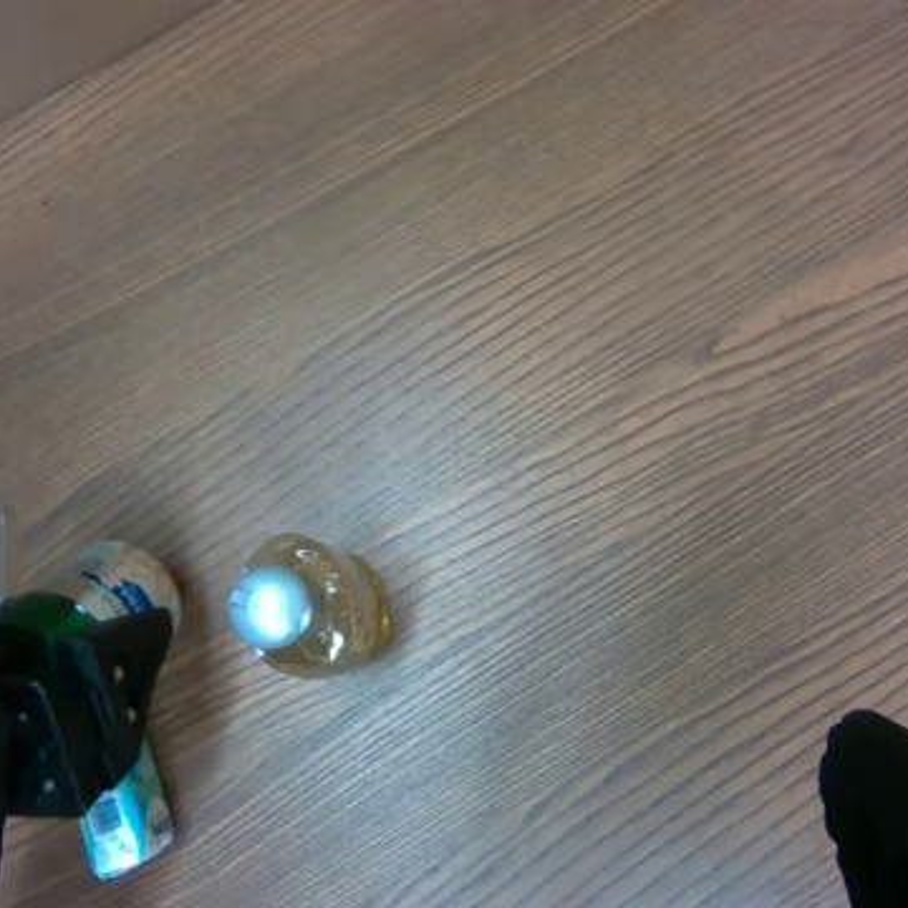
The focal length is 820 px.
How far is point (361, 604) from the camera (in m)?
0.41
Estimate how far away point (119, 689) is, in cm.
35.3
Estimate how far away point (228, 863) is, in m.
0.44
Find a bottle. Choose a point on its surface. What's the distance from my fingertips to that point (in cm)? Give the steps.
Where the fingertips would meet: at (432, 751), depth ≈ 9.5 cm
Bottle: at (308, 609), depth ≈ 37.2 cm
Ahead = object depth - fingertip depth = 37.2 - 9.5 = 27.7 cm
Right of the fingertips ≈ -5.7 cm
Down from the fingertips ≈ 3.7 cm
Distance = √(ahead² + right² + down²) = √(27.7² + (-5.7)² + 3.7²) = 28.5 cm
